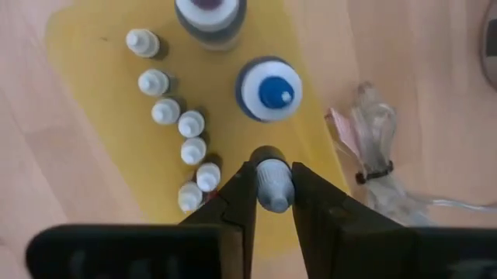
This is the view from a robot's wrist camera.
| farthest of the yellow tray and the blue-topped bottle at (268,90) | yellow tray |
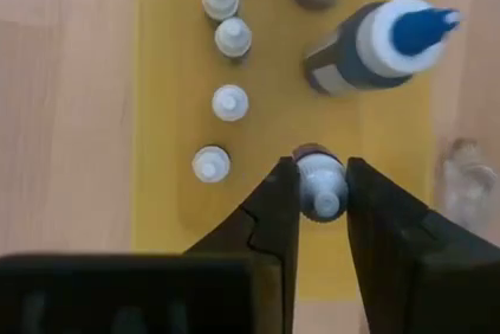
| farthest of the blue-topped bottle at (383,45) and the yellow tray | yellow tray |
